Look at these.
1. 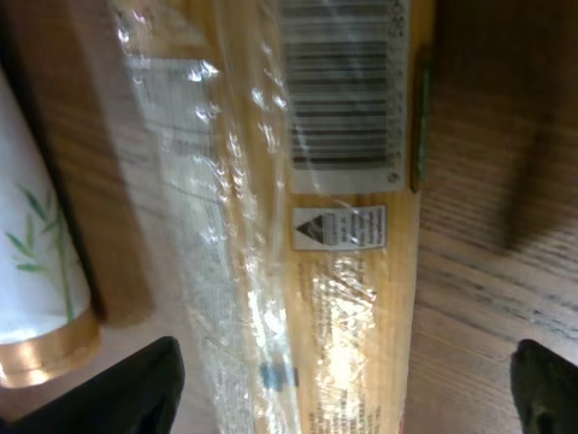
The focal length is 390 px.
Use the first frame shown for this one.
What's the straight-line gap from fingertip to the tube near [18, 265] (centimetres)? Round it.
about 16 centimetres
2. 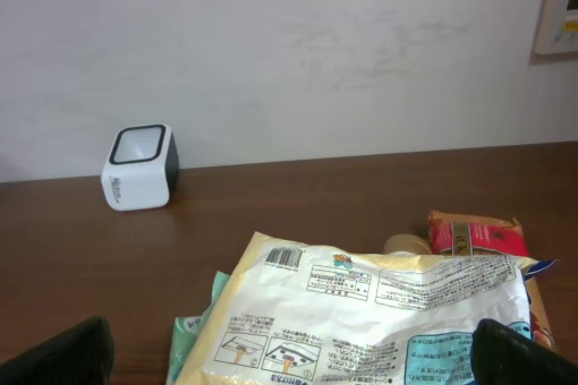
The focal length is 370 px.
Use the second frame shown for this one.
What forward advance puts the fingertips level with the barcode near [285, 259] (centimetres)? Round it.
about 15 centimetres
